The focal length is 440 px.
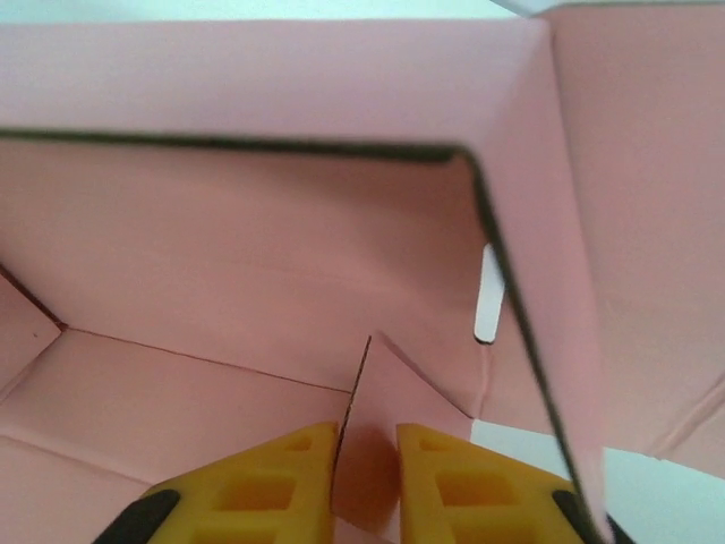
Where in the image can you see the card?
[391,414]

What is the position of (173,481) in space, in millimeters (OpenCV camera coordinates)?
(-29, 32, 67)

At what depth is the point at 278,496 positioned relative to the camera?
2.76 inches

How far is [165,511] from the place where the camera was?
59 millimetres

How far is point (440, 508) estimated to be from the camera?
0.197ft

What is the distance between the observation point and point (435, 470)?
0.229ft

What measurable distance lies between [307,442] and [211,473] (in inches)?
0.72

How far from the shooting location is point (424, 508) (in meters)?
0.060

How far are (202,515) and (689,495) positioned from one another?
0.259 metres

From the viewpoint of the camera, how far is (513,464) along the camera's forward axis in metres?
0.072

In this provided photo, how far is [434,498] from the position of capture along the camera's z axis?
63mm

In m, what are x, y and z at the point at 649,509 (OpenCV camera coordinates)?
(0.139, 0.116, 0.214)

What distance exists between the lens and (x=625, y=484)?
0.706 ft
